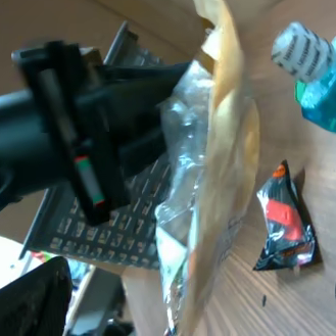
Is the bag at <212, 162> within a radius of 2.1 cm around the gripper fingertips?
no
